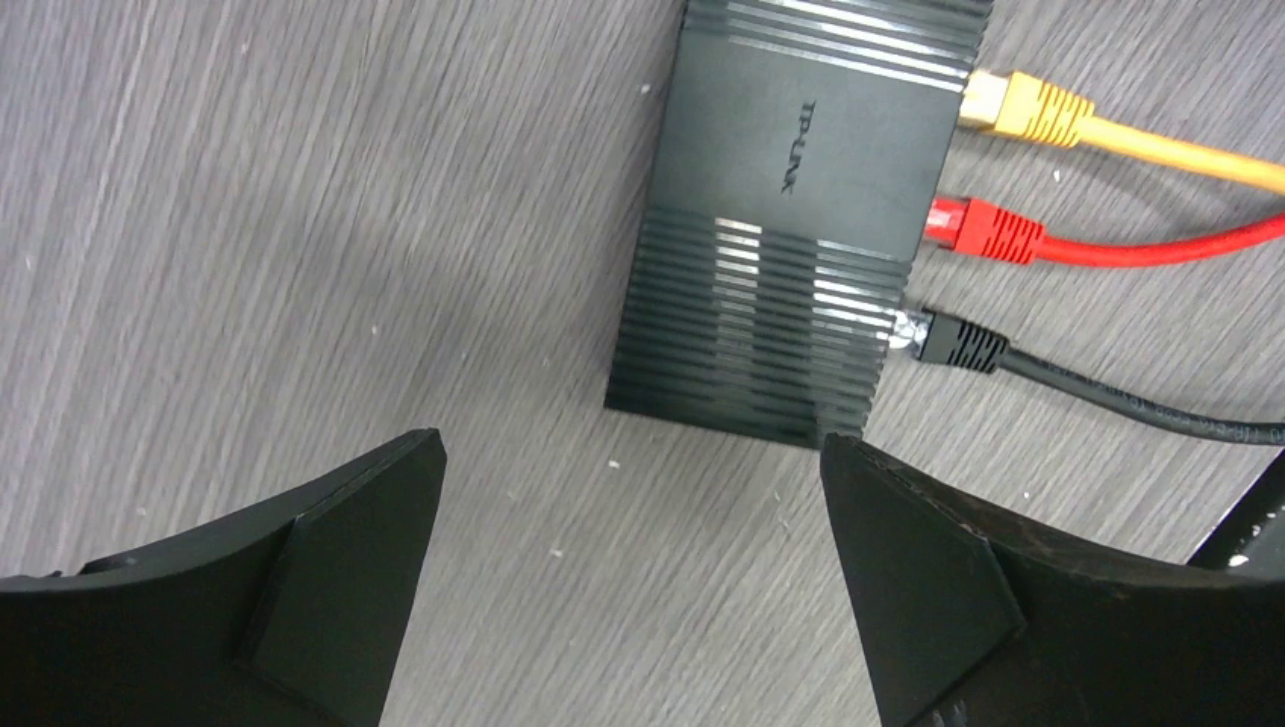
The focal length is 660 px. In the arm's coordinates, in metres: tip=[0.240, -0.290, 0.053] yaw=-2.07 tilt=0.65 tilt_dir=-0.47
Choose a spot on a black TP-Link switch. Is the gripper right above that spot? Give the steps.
Black TP-Link switch: at (819, 82)
Where the gripper would land: (630, 428)
Offset right in the image ≈ 0.042 m
Offset up in the image ≈ 0.080 m
Image right, in the arm's axes = (cos(yaw), sin(yaw)) = (cos(-2.07), sin(-2.07)) = (-0.479, -0.878)
Image up, in the arm's axes = (-sin(yaw), cos(yaw)) = (0.878, -0.479)
Move = offset right × image right + offset up × image up = 0.042 × (-0.479, -0.878) + 0.080 × (0.878, -0.479) = (0.050, -0.075) m
Target = tip + move = (0.240, -0.290) + (0.050, -0.075) = (0.290, -0.365) m
Distance to move = √(0.050² + (-0.075)²) = 0.090 m
Lined up (within 0.02 m)? 0.090 ≥ 0.02, so no
